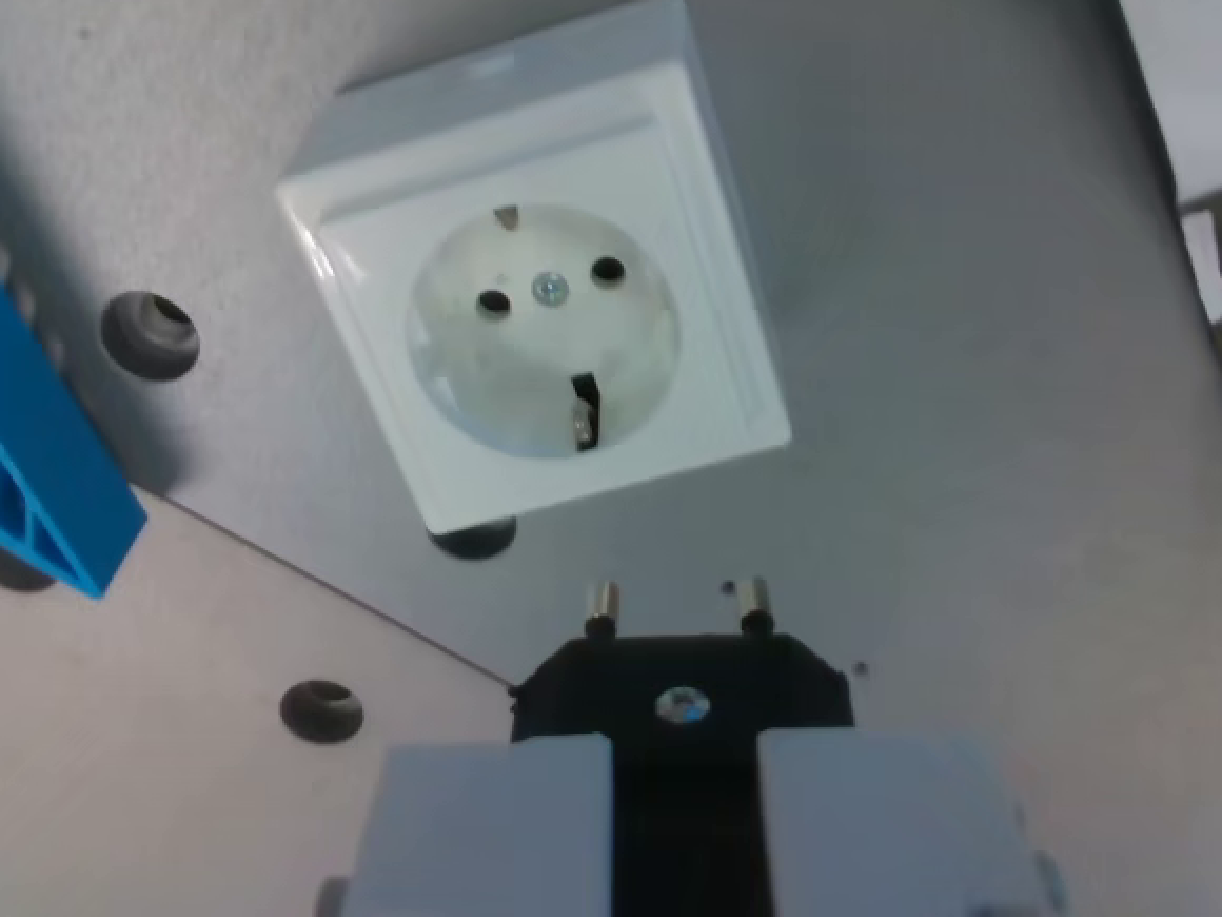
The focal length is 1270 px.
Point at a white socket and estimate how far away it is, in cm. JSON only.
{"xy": [515, 220], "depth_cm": 17.9}
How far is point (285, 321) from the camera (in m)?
0.23
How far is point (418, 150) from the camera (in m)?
0.17
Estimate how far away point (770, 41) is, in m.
0.21
